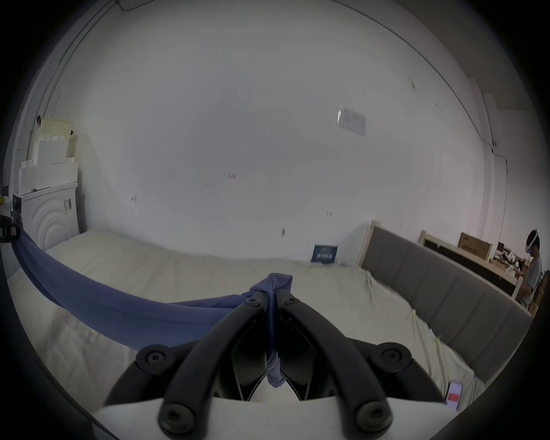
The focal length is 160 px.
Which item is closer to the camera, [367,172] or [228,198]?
[228,198]

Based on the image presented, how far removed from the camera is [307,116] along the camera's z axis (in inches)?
32.67

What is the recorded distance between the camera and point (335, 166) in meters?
0.926

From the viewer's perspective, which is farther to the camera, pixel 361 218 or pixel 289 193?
pixel 361 218

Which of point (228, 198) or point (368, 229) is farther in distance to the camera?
point (368, 229)

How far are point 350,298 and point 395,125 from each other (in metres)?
1.293

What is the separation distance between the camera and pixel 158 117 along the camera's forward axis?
68.6 centimetres

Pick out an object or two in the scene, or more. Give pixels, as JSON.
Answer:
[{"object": "grey padded headboard", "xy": [446, 285]}, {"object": "person", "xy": [535, 262]}, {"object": "shirt", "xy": [112, 307]}]

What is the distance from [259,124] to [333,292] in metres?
0.949

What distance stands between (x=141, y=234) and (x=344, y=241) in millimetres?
1374

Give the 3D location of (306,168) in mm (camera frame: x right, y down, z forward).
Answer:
(179, -300, 906)

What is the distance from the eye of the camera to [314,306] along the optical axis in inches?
23.08

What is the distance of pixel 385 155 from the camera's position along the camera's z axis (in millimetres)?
961

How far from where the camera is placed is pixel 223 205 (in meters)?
0.884

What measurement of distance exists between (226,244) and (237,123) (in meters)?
0.696

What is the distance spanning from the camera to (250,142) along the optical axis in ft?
2.701

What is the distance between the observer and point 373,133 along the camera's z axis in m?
0.909

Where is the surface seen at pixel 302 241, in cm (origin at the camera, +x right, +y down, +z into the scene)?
(17.1, 13.5, 101.2)
